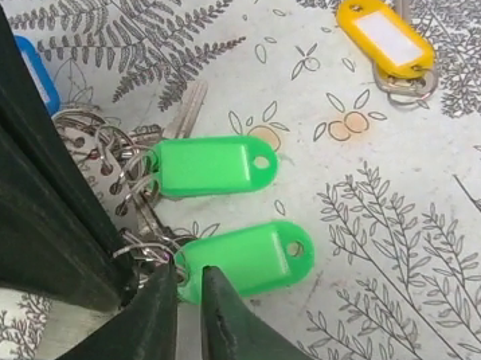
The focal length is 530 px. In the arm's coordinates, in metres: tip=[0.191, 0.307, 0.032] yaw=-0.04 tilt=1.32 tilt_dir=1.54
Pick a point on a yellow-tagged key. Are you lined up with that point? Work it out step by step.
Yellow-tagged key: pixel (384, 34)
Going straight down, the gripper lands at: (189, 304)
Gap right in the picture ≈ 0.079 m
Gap up in the picture ≈ 0.110 m
Picture right, in the arm's axes = (cos(yaw), sin(yaw)) = (cos(-0.04), sin(-0.04)) = (0.999, -0.040)
Picture up, in the arm's axes = (-sin(yaw), cos(yaw)) = (0.040, 0.999)
Move = gap right × picture right + gap up × picture up = 0.079 × (0.999, -0.040) + 0.110 × (0.040, 0.999) = (0.083, 0.107) m
Target = tip + move = (0.191, 0.307) + (0.083, 0.107) = (0.274, 0.414) m
Length of the move = √(0.083² + 0.107²) = 0.135 m
Lined up (within 0.02 m)? 0.135 ≥ 0.02, so no
